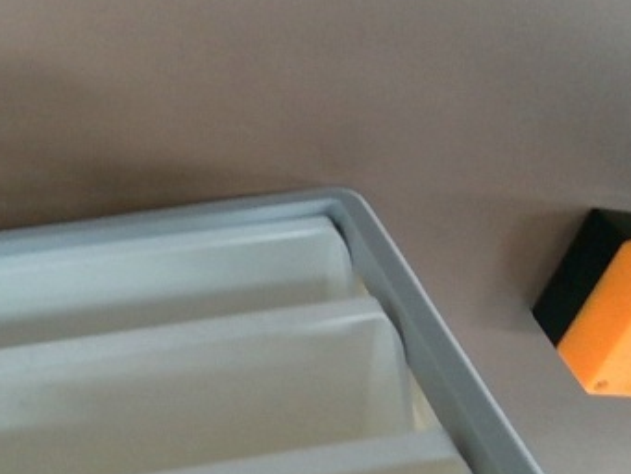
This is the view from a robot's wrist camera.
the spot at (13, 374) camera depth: 10.3 inches
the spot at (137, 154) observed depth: 12.8 inches
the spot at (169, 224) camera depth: 13.1 inches
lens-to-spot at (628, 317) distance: 14.8 inches
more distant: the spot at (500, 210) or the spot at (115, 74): the spot at (500, 210)
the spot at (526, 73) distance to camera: 13.7 inches
